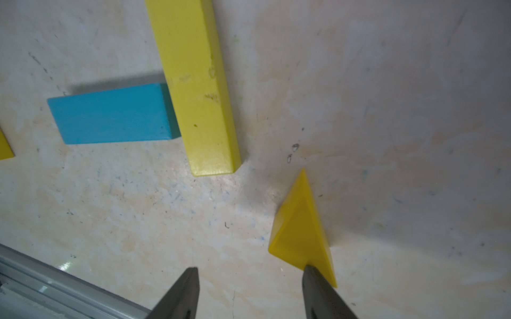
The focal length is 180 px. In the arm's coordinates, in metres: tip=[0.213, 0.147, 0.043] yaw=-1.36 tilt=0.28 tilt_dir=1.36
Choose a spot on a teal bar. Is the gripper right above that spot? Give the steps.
Teal bar: at (113, 114)
Spot straight below the gripper: (264, 231)
Error right in the picture: about -0.091 m
Error up in the picture: about 0.072 m
Picture right, in the arm's axes = (cos(yaw), sin(yaw)) = (cos(-1.36), sin(-1.36)) = (0.209, -0.978)
Picture up, in the arm's axes = (-sin(yaw), cos(yaw)) = (0.978, 0.209)
Move = error right * picture right + error up * picture up = -0.091 * (0.209, -0.978) + 0.072 * (0.978, 0.209) = (0.051, 0.104) m
Target = tip + move = (0.213, 0.147) + (0.051, 0.104) = (0.264, 0.251) m
Length of the move = sqrt(0.051^2 + 0.104^2) = 0.116 m
Lined up (within 0.02 m)? 0.116 >= 0.02, so no
